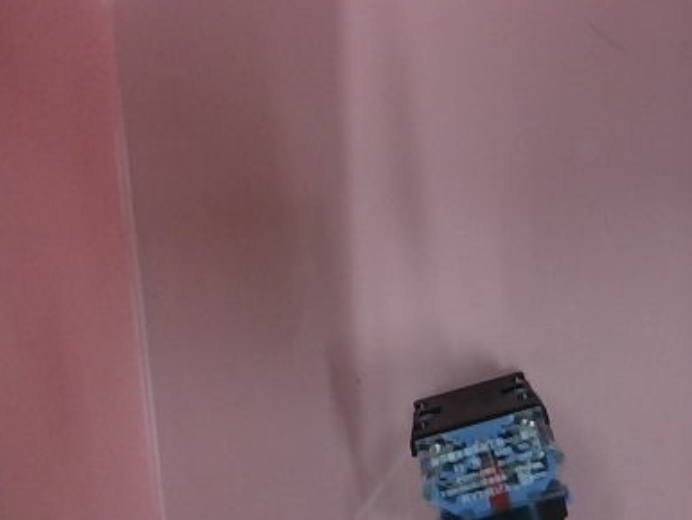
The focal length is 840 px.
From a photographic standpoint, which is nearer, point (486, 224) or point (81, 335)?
point (81, 335)

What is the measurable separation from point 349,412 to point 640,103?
0.381 ft

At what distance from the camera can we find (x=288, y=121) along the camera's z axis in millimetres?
221

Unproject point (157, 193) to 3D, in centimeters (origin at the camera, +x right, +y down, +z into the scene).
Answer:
(-5.0, -1.8, 22.6)

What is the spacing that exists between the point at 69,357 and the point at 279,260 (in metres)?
0.061

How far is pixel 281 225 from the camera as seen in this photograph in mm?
227

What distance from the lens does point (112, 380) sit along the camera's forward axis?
0.218 metres

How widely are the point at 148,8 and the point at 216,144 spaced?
0.125 feet

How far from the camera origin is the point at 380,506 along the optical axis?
24.2 cm

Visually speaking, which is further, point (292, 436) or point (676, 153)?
point (292, 436)

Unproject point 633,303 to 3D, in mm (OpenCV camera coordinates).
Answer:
(80, 12, 227)

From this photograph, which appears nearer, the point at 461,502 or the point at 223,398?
the point at 461,502

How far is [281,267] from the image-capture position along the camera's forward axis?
9.01 inches

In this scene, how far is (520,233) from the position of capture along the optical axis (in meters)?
0.224

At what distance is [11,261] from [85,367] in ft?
0.138

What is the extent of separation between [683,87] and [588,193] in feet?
0.121

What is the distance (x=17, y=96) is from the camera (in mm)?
173

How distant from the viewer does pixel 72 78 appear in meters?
0.200

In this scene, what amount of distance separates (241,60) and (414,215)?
61 millimetres

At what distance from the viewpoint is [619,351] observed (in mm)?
229

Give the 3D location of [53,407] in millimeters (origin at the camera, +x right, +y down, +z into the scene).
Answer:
(-63, 32, 186)
